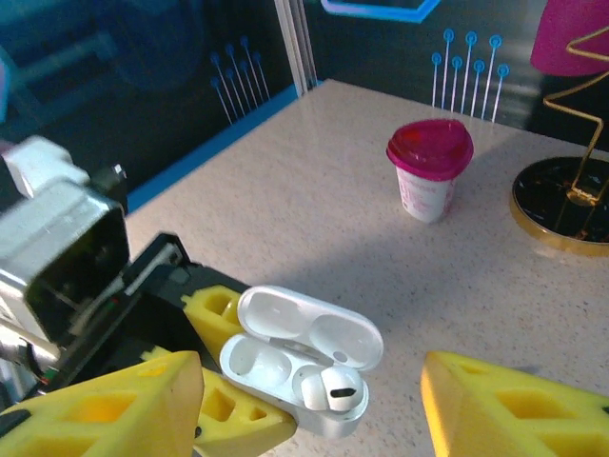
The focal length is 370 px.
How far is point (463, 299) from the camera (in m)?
0.409
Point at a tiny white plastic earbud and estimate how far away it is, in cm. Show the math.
Position in the image: (335, 389)
Endpoints: (301, 389), (363, 389)
Apparent size = 363 - 301 = 62 px
Actual size ≈ 2.3 cm
Depth = focal length · actual size / apparent size = 370 · 2.3 / 62 = 13.7 cm
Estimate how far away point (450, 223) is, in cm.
48.4
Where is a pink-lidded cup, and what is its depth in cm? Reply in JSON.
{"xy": [430, 151], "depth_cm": 42.0}
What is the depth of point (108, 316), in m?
0.160
